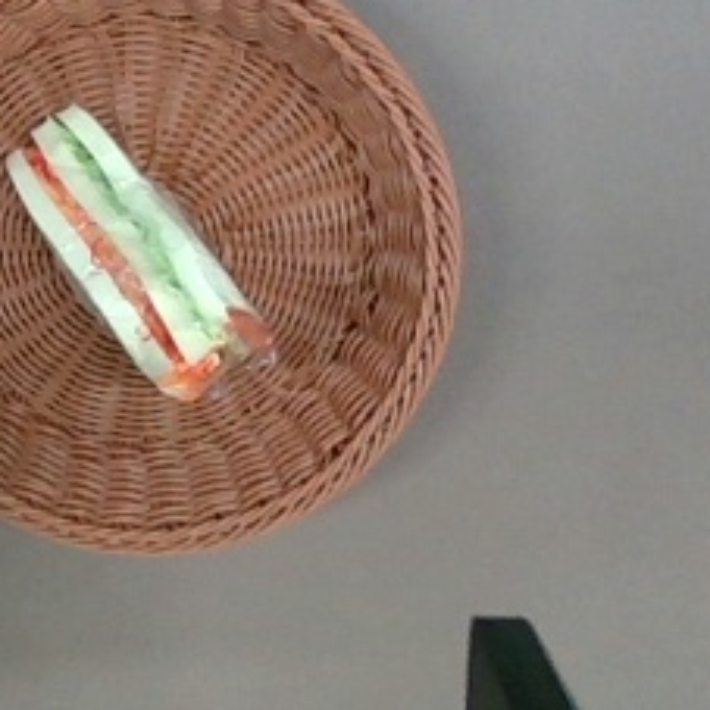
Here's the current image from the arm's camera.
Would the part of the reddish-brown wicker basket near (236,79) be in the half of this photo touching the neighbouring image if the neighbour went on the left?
yes
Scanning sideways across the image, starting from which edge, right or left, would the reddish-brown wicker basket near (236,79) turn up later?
right
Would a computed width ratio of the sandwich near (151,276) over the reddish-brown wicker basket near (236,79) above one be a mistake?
yes
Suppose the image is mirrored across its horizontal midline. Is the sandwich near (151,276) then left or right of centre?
left
